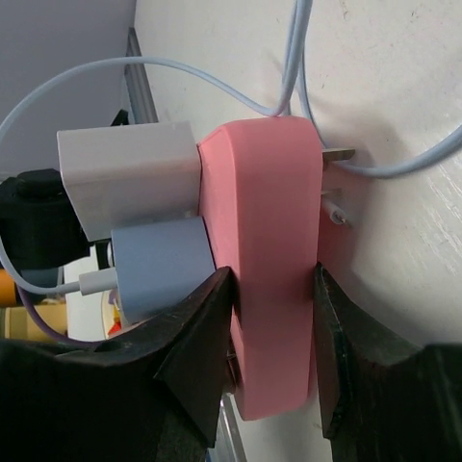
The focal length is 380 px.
### so is the blue plug at column 158, row 265 within 10 centimetres of the fingertips in a straight line or what?
yes

### For moving the beige plug at column 129, row 173 to the blue plug at column 158, row 265, state the direction in the image: up or down.
down

### Relative to the beige plug at column 129, row 173, is the gripper on the right or the left in this photo?
right

